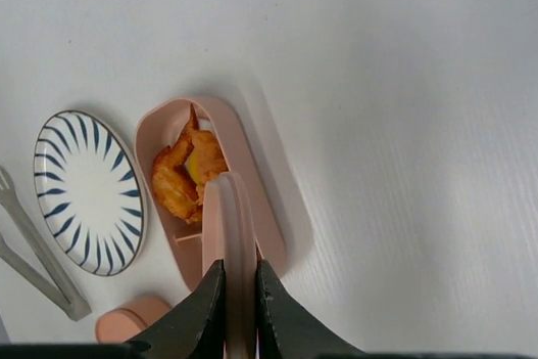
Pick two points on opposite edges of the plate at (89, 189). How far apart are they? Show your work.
Actual size ≈ 20.2 cm
Edge pixels: (61, 111), (117, 272)
Size in pixels = √((117 − 61)² + (272 − 111)²) = 170 px
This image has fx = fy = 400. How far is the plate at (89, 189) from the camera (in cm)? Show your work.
Distance = focal length × actual size ÷ size in pixels = 400 × 20.2 ÷ 170 = 47.5 cm
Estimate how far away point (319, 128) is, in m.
0.32
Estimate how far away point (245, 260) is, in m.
0.13
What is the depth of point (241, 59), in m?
0.34
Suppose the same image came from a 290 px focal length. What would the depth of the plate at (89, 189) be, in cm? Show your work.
Distance = focal length × actual size ÷ size in pixels = 290 × 20.2 ÷ 170 = 34.5 cm
